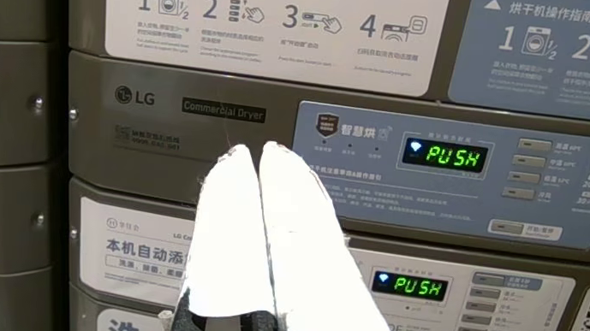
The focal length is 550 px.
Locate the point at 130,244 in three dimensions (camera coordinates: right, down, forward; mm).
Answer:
(-170, 81, 557)

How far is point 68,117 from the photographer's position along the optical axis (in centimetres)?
58.1

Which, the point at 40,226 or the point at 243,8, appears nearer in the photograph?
the point at 243,8

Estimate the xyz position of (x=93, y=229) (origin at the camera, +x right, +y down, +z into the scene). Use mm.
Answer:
(-211, 67, 560)

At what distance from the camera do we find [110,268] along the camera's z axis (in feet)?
1.871

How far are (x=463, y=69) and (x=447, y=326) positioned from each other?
0.843 feet

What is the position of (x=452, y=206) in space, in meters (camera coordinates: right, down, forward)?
(0.140, 0.038, 0.533)

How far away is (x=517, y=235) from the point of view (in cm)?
54.8

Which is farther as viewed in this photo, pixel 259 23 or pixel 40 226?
pixel 40 226

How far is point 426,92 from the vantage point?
0.495 metres

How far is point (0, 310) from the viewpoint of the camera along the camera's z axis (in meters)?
0.612

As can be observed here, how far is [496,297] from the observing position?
573 mm

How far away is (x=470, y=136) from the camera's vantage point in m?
0.509

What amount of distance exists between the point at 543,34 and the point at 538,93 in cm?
4.8

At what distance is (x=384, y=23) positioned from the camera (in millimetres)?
476

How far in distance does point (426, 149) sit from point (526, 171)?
0.293 feet

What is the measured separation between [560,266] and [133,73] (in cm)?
43.9

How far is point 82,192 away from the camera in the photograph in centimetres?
55.4

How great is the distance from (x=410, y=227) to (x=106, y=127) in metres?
0.302

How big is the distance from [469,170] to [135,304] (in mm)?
358
